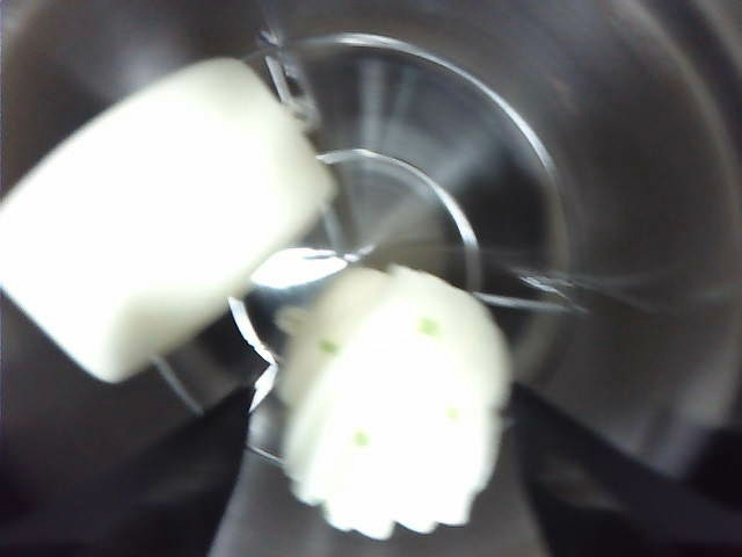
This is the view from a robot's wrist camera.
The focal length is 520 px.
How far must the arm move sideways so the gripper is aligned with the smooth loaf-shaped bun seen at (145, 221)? 41 mm to the left.
